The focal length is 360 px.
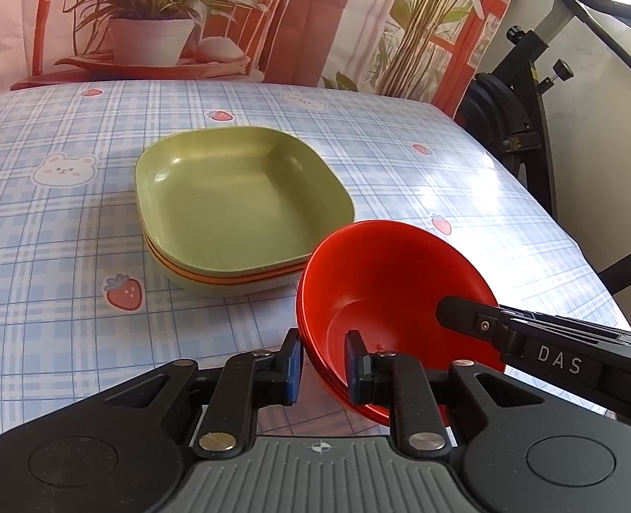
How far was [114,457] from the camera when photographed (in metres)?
0.05

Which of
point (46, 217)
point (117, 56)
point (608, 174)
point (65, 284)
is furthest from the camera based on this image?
point (608, 174)

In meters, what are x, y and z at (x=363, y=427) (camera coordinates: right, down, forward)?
(0.029, 0.104, 0.198)

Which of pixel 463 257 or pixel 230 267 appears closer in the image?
pixel 463 257

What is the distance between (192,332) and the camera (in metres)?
0.21

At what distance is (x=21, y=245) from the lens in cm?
20.0

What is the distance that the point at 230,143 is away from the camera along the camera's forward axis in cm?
29.2

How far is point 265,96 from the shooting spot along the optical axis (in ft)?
1.50

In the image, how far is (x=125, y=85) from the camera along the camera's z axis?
393 mm

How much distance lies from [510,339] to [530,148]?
81.2 centimetres

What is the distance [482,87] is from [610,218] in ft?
1.83

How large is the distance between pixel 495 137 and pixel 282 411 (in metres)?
0.90

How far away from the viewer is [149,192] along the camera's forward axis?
24.5cm

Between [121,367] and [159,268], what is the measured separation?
0.08 meters

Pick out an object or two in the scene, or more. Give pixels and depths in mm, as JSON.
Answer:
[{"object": "black exercise bike", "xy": [532, 88], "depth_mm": 702}, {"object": "plaid tablecloth", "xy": [43, 226], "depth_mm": 218}]

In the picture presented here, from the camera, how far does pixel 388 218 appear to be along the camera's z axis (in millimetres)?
342

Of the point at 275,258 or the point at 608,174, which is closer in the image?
the point at 275,258

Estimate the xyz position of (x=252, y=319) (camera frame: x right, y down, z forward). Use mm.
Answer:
(-42, 41, 228)
